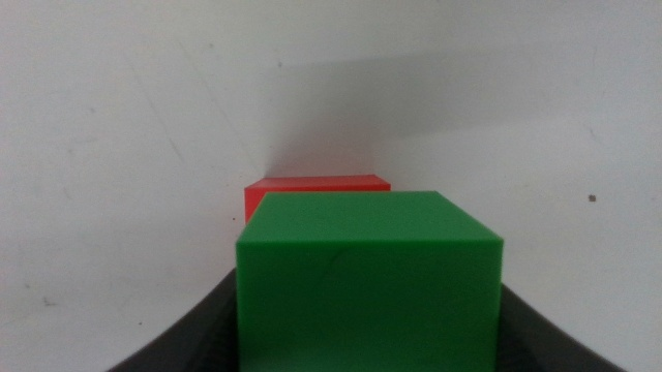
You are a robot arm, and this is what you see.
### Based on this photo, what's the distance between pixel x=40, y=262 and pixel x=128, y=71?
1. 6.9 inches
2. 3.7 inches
2

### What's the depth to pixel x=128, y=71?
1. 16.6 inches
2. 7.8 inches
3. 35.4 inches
2

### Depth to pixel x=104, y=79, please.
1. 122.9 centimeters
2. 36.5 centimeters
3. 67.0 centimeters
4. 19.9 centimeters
4

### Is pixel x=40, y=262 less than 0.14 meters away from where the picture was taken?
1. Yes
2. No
2

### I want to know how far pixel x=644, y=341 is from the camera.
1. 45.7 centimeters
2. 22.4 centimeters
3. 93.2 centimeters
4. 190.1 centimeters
2

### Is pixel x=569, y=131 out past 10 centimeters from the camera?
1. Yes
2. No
1

